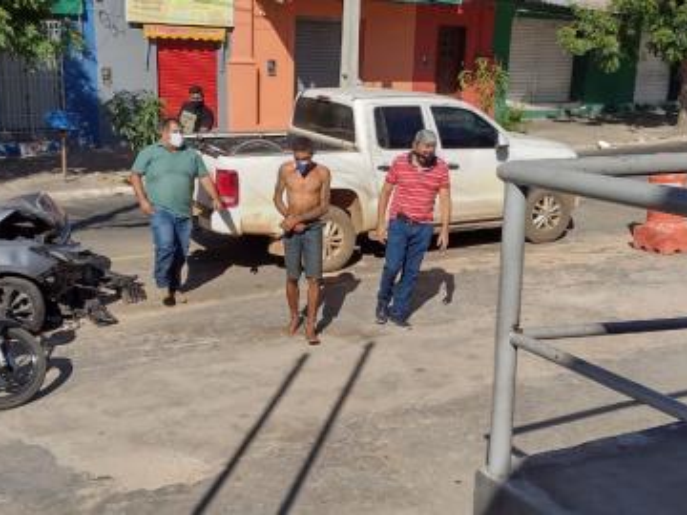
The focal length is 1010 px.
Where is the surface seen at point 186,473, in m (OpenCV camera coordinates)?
(-0.93, 1.27, 5.91)

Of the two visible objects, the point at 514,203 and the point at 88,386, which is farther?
the point at 88,386

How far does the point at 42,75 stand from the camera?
19501 millimetres

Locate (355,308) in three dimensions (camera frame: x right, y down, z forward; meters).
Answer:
(0.12, 0.49, 9.72)

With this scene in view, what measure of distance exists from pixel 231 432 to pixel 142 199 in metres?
3.42

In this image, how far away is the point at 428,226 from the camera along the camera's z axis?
9045mm

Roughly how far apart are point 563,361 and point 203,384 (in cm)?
524

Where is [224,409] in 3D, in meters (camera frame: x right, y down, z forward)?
(-0.83, 1.05, 6.96)

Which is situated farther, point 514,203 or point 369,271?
point 369,271

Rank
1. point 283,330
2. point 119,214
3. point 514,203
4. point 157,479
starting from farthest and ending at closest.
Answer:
1. point 119,214
2. point 283,330
3. point 157,479
4. point 514,203

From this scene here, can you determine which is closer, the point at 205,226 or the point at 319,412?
the point at 319,412

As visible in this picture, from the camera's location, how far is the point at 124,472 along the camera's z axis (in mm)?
5926

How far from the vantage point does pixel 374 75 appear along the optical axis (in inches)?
986

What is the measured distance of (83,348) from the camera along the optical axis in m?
8.37

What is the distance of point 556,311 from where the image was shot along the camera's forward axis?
966 centimetres

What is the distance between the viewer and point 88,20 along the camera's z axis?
773 inches

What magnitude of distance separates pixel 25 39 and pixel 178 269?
5.82 meters

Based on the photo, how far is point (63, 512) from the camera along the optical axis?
541 cm

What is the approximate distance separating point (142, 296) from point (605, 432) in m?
4.90

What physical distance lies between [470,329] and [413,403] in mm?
2049

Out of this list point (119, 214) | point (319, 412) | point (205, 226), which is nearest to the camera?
point (319, 412)

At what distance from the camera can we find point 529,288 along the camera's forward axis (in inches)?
415

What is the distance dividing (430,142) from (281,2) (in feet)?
46.9
